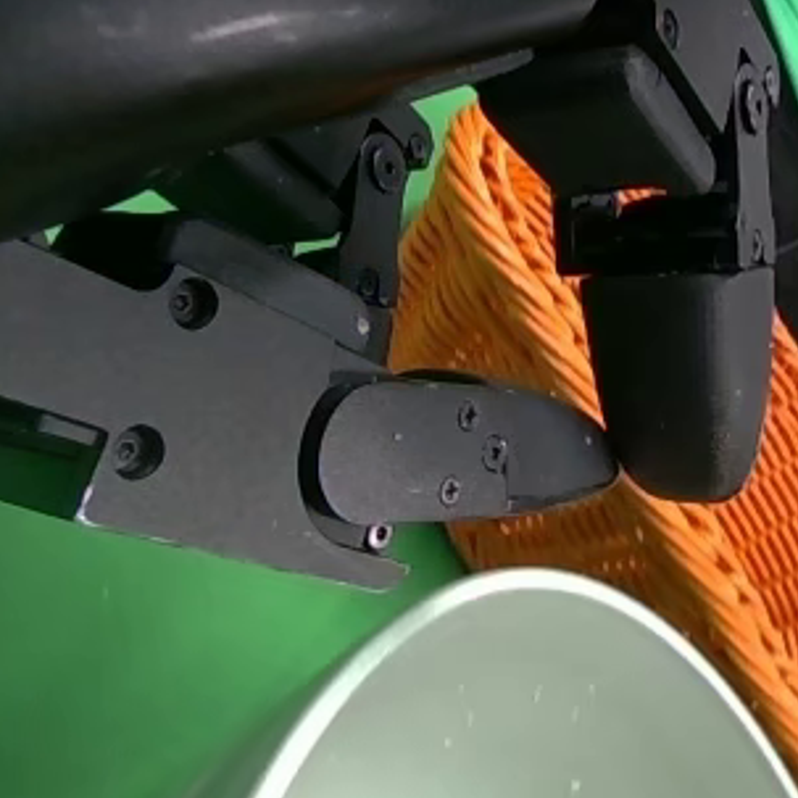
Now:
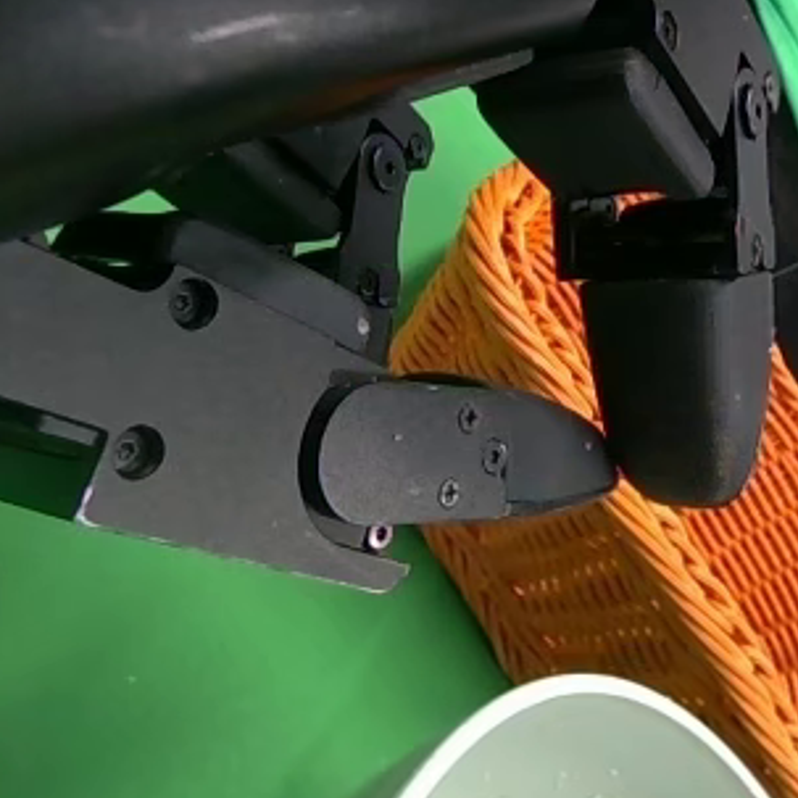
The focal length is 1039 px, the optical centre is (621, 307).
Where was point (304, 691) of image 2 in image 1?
[283, 614]
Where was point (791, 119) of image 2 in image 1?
[792, 95]
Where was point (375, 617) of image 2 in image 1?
hidden
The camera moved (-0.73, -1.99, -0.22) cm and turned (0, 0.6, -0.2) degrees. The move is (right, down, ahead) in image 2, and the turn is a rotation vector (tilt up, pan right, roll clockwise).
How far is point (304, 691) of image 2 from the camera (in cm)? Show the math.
Match in image 1: (283, 614)
Lens distortion: small
With the camera's turn undone = (283, 614) rotated by (0, -0.6, 0.2) degrees = (270, 614)
Parallax in y = 614 - 691 = -77 px
Pixels from centre = 614 - 307 = 307 px
Depth = (focal length * move down - pixels from centre * move ahead) / parallax = (1039 * (-1.99) - 307 * (-0.22)) / (-77) = (-2067.61 - (-67.54)) / (-77) = -2000.07 / (-77) = 26.0 cm
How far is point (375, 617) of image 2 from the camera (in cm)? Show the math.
Match in image 1: hidden, so can't triangulate
Estimated depth: about 28.5 cm
